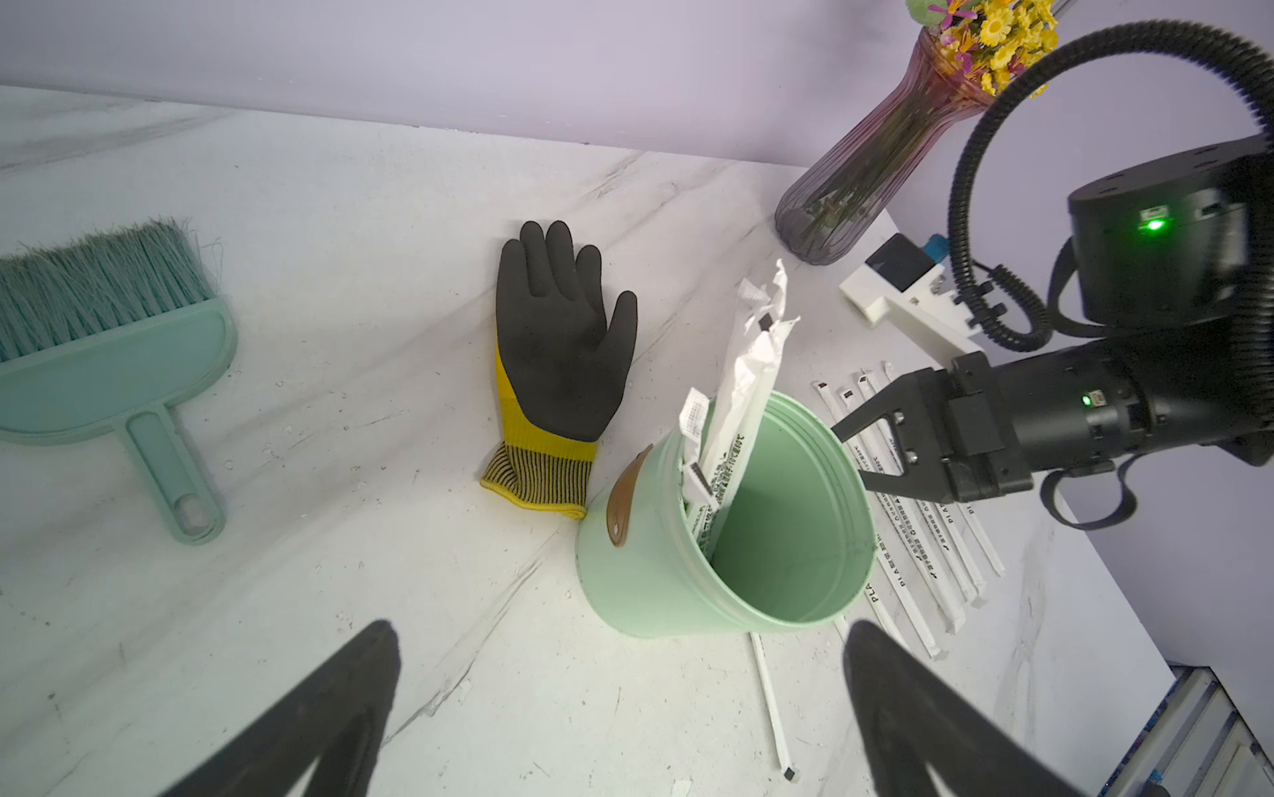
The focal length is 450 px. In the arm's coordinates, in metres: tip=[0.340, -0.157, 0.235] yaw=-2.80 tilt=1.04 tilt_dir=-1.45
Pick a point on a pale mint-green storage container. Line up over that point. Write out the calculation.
Pale mint-green storage container: pixel (816, 568)
Spot straight below the gripper: (498, 663)
Offset right in the picture ≈ 0.137 m
Offset up in the picture ≈ 0.038 m
Picture right, in the arm's axes = (cos(yaw), sin(yaw)) = (cos(-2.80), sin(-2.80)) = (-0.942, -0.335)
Picture up, in the arm's axes = (-sin(yaw), cos(yaw)) = (0.335, -0.942)
Move = offset right × picture right + offset up × picture up = 0.137 × (-0.942, -0.335) + 0.038 × (0.335, -0.942) = (-0.116, -0.082) m
Goal = tip + move = (0.340, -0.157) + (-0.116, -0.082) = (0.224, -0.239) m
Distance to move = √((-0.116)² + (-0.082)²) = 0.142 m
Lined up before moving (within 0.02 m)? 0.142 ≥ 0.02, so no
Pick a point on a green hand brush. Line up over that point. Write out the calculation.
Green hand brush: pixel (117, 327)
Spot straight below the gripper: (498, 663)
Offset right in the picture ≈ -0.242 m
Offset up in the picture ≈ 0.157 m
Picture right, in the arm's axes = (cos(yaw), sin(yaw)) = (cos(-2.80), sin(-2.80)) = (-0.942, -0.335)
Picture up, in the arm's axes = (-sin(yaw), cos(yaw)) = (0.335, -0.942)
Move = offset right × picture right + offset up × picture up = -0.242 × (-0.942, -0.335) + 0.157 × (0.335, -0.942) = (0.281, -0.067) m
Goal = tip + move = (0.340, -0.157) + (0.281, -0.067) = (0.621, -0.224) m
Distance to move = √(0.281² + (-0.067)²) = 0.289 m
Lined up before moving (within 0.02 m)? 0.289 ≥ 0.02, so no
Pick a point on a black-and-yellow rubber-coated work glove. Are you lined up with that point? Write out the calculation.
Black-and-yellow rubber-coated work glove: pixel (564, 360)
Spot straight below the gripper: (498, 663)
Offset right in the picture ≈ 0.020 m
Offset up in the picture ≈ 0.194 m
Picture right, in the arm's axes = (cos(yaw), sin(yaw)) = (cos(-2.80), sin(-2.80)) = (-0.942, -0.335)
Picture up, in the arm's axes = (-sin(yaw), cos(yaw)) = (0.335, -0.942)
Move = offset right × picture right + offset up × picture up = 0.020 × (-0.942, -0.335) + 0.194 × (0.335, -0.942) = (0.046, -0.189) m
Goal = tip + move = (0.340, -0.157) + (0.046, -0.189) = (0.386, -0.346) m
Distance to move = √(0.046² + (-0.189)²) = 0.195 m
Lined up (within 0.02 m)? 0.195 ≥ 0.02, so no
